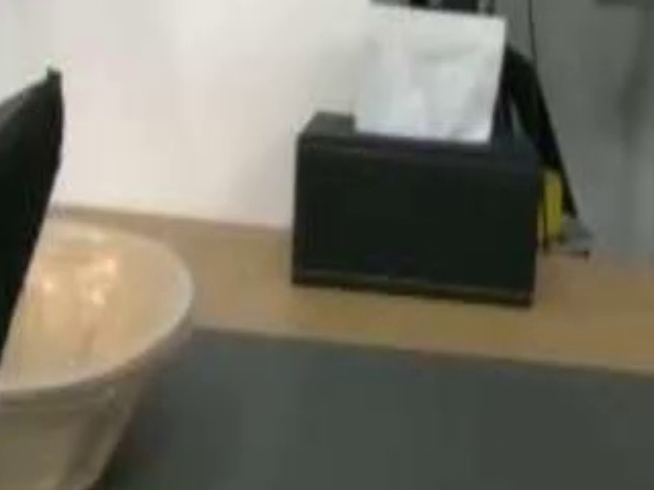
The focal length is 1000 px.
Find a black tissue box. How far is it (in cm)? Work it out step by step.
Position in the image: (397, 215)
Edge pixels: (294, 197), (538, 220)
Apparent size = sqrt((538 - 294)^2 + (220 - 197)^2) = 245 px
Actual size: about 19.6 cm
Distance from the camera = focal length * actual size / apparent size = 1000 * 19.6 / 245 = 80.0 cm
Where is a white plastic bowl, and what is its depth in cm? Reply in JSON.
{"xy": [111, 297], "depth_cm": 59.2}
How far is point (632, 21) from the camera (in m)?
3.023
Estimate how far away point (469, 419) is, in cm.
59.5
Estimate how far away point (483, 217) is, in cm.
79.2
